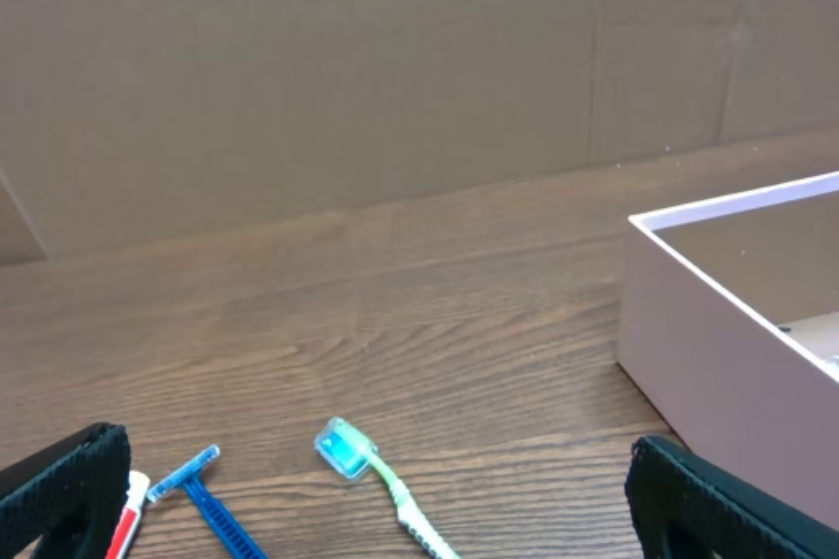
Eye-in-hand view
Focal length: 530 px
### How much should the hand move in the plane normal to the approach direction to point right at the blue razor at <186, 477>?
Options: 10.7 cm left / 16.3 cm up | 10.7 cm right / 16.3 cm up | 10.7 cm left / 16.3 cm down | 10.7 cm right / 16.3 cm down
10.7 cm left / 16.3 cm down

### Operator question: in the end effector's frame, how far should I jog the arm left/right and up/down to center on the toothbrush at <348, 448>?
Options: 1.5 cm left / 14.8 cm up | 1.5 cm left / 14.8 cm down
1.5 cm left / 14.8 cm down

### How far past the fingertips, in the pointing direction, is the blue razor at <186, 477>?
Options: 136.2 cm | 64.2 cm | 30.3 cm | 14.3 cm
14.3 cm

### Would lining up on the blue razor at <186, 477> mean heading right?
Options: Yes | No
No

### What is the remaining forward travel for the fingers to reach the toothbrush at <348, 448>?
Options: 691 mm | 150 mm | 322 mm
150 mm

